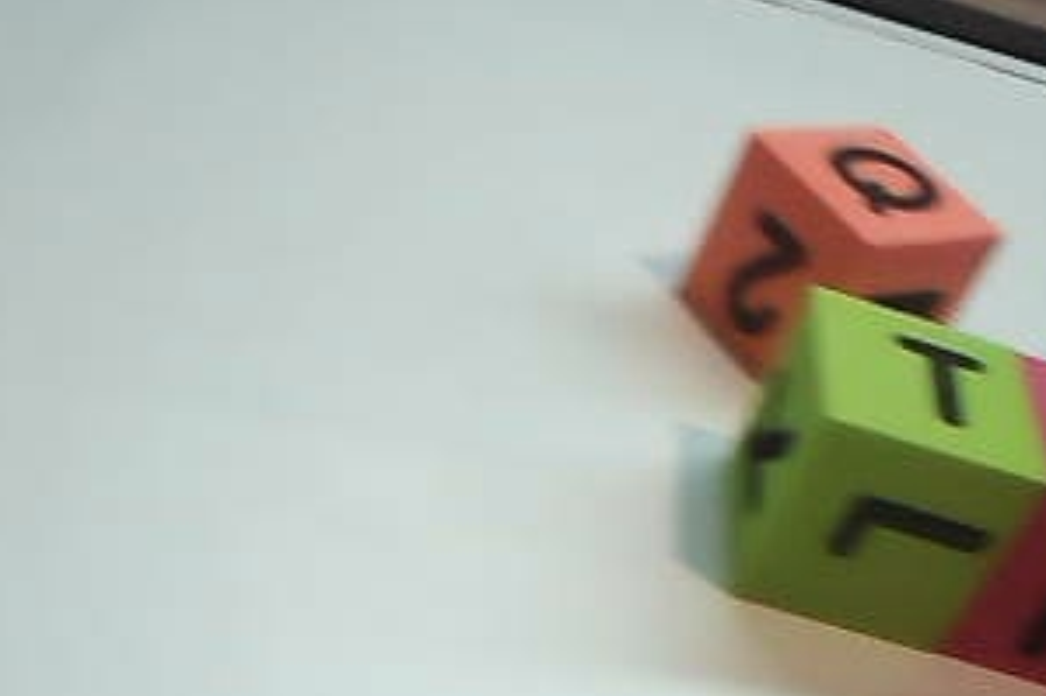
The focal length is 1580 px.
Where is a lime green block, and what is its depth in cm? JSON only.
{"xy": [893, 470], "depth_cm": 31.4}
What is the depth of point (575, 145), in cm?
47.3
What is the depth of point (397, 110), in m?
0.45
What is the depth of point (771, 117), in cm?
53.6
